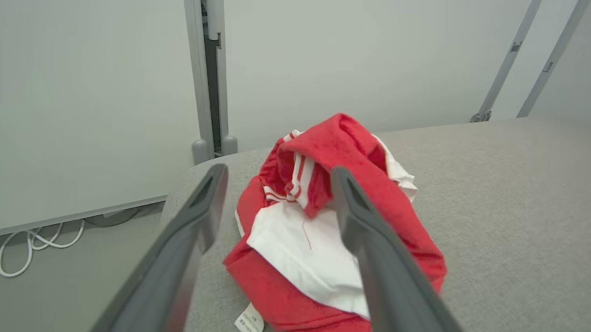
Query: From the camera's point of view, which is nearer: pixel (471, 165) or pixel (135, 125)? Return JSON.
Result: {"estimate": "pixel (471, 165)"}
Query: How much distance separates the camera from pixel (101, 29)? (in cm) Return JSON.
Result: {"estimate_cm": 45.5}
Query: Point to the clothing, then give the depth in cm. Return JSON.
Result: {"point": [327, 237], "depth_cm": 21.1}
